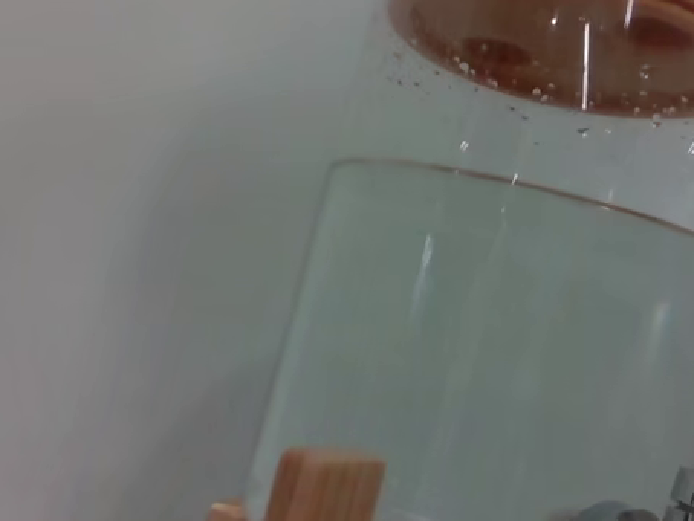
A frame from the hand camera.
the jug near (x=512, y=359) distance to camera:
265 millimetres.
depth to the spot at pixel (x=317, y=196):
445 millimetres.
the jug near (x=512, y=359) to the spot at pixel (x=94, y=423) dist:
228 millimetres.
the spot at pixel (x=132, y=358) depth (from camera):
423 millimetres.
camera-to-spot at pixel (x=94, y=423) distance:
420 millimetres.
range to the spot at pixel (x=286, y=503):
232 millimetres.
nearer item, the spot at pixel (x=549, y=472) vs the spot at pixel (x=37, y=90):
The spot at pixel (x=549, y=472).
